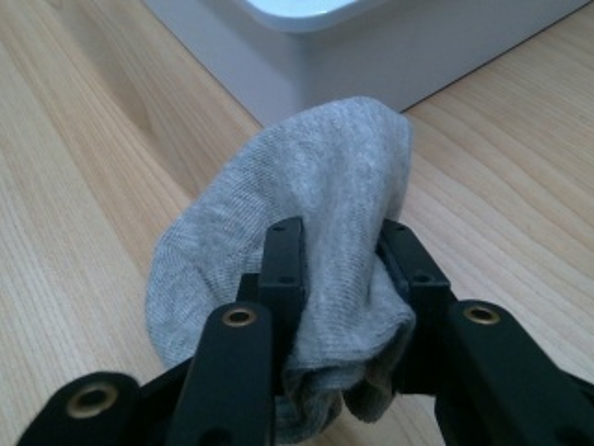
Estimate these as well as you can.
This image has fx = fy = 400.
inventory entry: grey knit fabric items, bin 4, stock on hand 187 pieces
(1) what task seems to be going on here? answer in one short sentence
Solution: a gripper seems to be picking up or moving a soft grey piece of fabric.
(2) Find the distance between the grey sock at pixel (333, 235) and the camera. In cm, please. Round it.
Solution: 8 centimetres.
(3) Does the spot at (357, 144) appear deeper in the image than the spot at (472, 75)?
Solution: Nope.
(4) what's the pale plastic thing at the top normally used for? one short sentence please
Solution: it looks like a container, normally used for holding or storing things.
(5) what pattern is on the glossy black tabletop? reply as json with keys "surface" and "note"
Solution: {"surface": "light wood with visible grain", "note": "the surface isn't glossy black, it's pale wood-coloured"}
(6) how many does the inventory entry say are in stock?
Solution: 187 pieces
